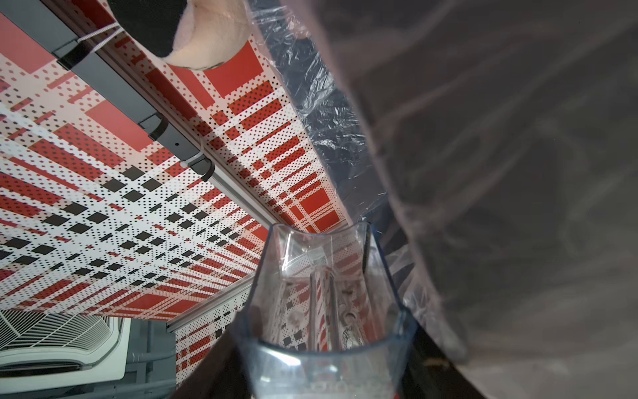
**Distance of the spot at pixel [278, 100] from the lens? Use a full sentence.**
The spot at pixel [278, 100] is at a depth of 37 cm.

**Estimate how far from the lens the spot at pixel [280, 29] is. Use a full sentence.**
From the viewpoint of this photo, the spot at pixel [280, 29] is 18 cm away.

**Who's closer to the camera, the spot at pixel [233, 198] or the spot at pixel [300, 199]? Use a full sentence.**
Between the spot at pixel [300, 199] and the spot at pixel [233, 198], the nearer to the camera turns out to be the spot at pixel [233, 198].

**What's the depth of the spot at pixel [97, 144] in this frame? Use a full sentence.**
The z-distance from the camera to the spot at pixel [97, 144] is 30 cm.

**The spot at pixel [110, 234] is how far from the camera? Use a full sentence.**
The spot at pixel [110, 234] lies at roughly 41 cm from the camera.

